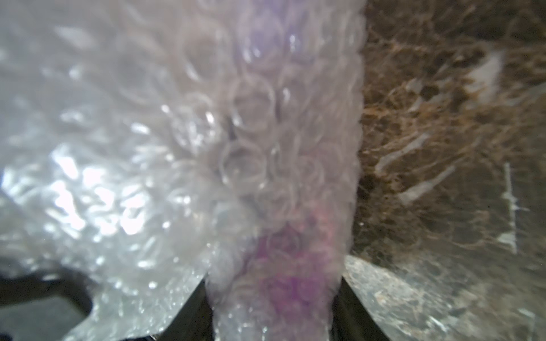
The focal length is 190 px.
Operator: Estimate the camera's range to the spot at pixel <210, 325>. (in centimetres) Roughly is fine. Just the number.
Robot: 8
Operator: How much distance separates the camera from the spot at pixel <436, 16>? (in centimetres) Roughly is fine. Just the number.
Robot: 7
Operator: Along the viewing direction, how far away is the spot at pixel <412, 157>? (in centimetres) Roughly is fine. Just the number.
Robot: 8
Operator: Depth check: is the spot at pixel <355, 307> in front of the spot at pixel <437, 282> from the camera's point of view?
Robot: Yes.
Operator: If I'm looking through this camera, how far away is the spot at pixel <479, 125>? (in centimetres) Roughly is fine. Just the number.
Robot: 7
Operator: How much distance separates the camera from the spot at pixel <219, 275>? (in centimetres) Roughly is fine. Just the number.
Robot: 7
